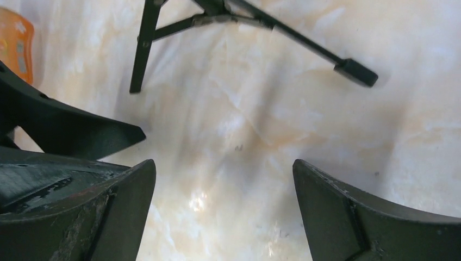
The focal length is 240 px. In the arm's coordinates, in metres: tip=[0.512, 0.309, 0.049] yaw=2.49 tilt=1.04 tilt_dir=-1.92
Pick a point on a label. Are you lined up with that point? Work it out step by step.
Label: pixel (16, 27)
Where the gripper would land if it went straight down: (240, 163)
Error right in the picture ≈ -0.276 m
Error up in the picture ≈ 0.156 m
Picture right, in the arm's axes = (cos(yaw), sin(yaw)) = (cos(2.49), sin(2.49)) = (-0.795, 0.606)
Picture up, in the arm's axes = (-sin(yaw), cos(yaw)) = (-0.606, -0.795)
Move = error right · picture right + error up · picture up = -0.276 · (-0.795, 0.606) + 0.156 · (-0.606, -0.795) = (0.125, -0.291) m
Target = tip + move = (0.512, 0.309) + (0.125, -0.291) = (0.637, 0.018) m
Length of the move = √(0.125² + (-0.291)²) = 0.317 m
Lined up (within 0.02 m)? 0.317 ≥ 0.02, so no
